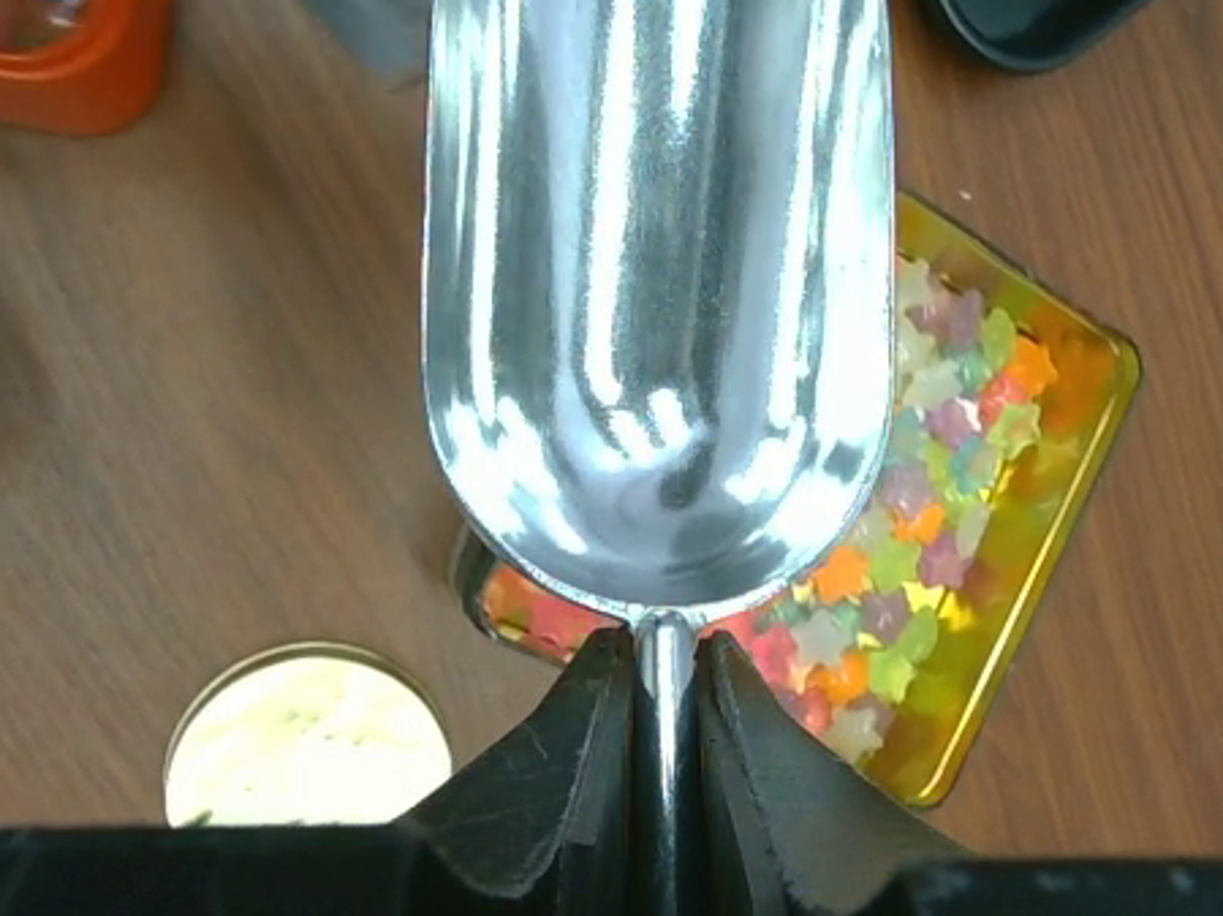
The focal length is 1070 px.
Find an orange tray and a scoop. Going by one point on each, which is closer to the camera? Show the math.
Orange tray: pixel (91, 82), depth ~ 25.1 cm
Scoop: pixel (664, 183), depth ~ 12.0 cm
Depths: 12.0 < 25.1
Closer: scoop
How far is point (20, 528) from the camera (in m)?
0.295
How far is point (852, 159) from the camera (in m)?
0.127
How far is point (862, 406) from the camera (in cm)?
12.7
